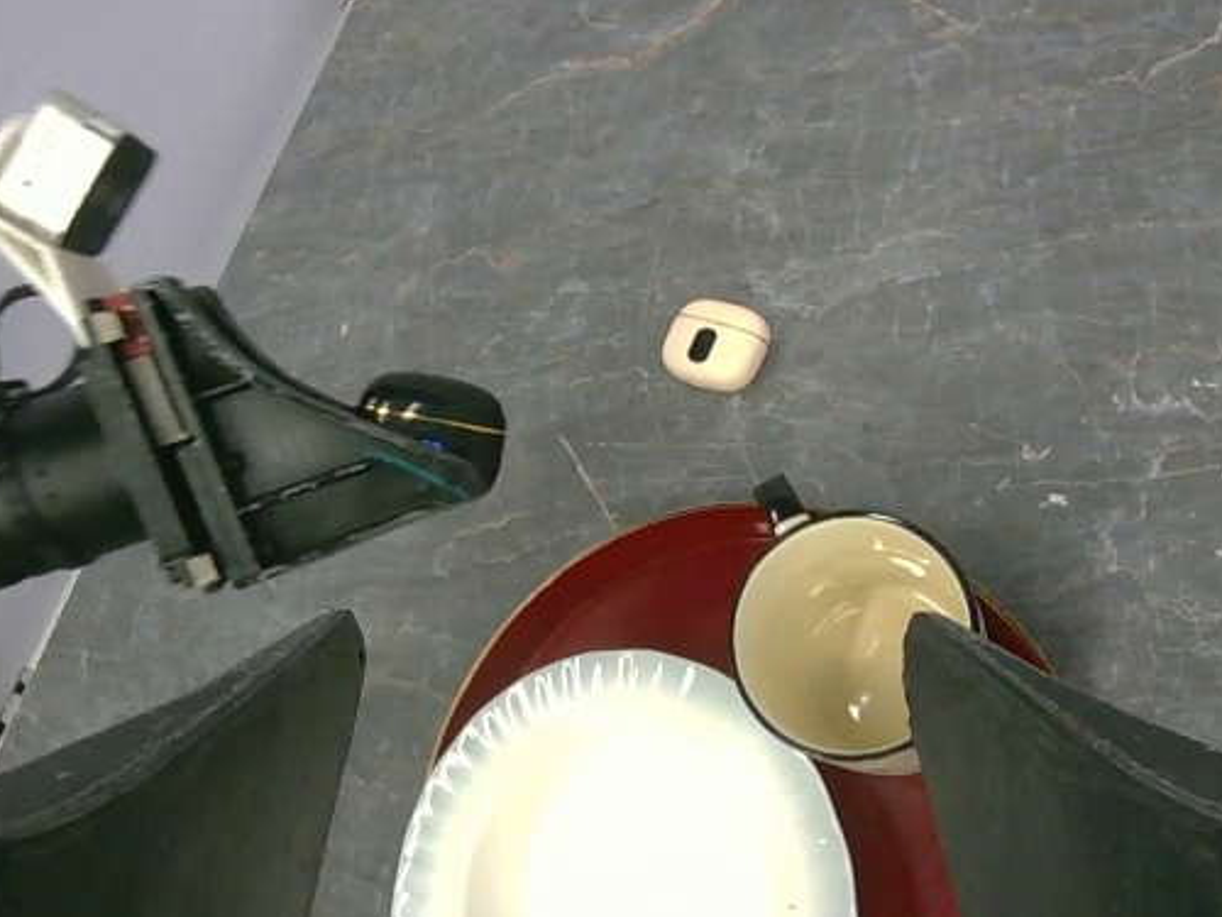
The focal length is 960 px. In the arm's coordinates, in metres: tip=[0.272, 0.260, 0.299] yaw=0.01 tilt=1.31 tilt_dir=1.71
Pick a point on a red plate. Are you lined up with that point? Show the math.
Red plate: at (656, 588)
Where the gripper would land if lowered vertically: (932, 808)
Error right in the picture: about -0.116 m
Error up in the picture: about 0.108 m
Picture right, in the arm's axes = (cos(yaw), sin(yaw)) = (cos(0.01), sin(0.01)) = (1.000, 0.010)
Picture up, in the arm's axes = (-sin(yaw), cos(yaw)) = (-0.010, 1.000)
Move = error right * picture right + error up * picture up = -0.116 * (1.000, 0.010) + 0.108 * (-0.010, 1.000) = (-0.117, 0.107) m
Goal = tip + move = (0.272, 0.260) + (-0.117, 0.107) = (0.155, 0.367) m
Distance to move = sqrt((-0.117)^2 + 0.107^2) = 0.159 m
Lined up (within 0.02 m)? 0.159 >= 0.02, so no
